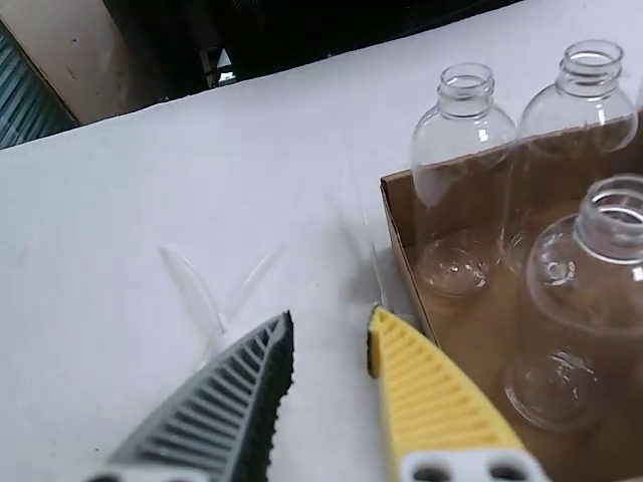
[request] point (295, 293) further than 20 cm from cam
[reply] yep
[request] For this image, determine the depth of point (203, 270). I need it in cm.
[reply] around 28.3 cm
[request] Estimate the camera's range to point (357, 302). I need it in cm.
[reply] around 24.5 cm
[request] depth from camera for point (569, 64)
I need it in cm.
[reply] around 15.8 cm
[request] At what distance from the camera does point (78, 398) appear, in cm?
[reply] around 24.2 cm
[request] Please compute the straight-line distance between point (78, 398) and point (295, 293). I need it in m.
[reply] around 0.127 m
